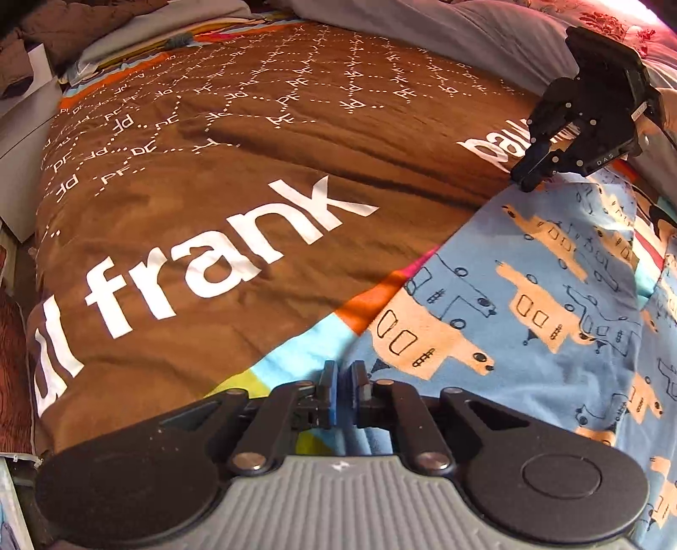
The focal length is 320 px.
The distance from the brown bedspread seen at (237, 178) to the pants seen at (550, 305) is 270 millimeters.
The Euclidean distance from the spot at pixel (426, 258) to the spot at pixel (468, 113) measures 306 millimeters.
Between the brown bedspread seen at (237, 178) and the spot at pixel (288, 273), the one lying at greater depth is the brown bedspread seen at (237, 178).
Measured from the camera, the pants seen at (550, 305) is 198 millimeters away.
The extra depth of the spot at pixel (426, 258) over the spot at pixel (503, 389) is 51 millimeters.
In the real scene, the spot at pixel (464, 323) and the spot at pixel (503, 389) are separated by 49 millimeters, point to point.
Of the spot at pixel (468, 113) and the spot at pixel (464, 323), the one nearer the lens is the spot at pixel (464, 323).
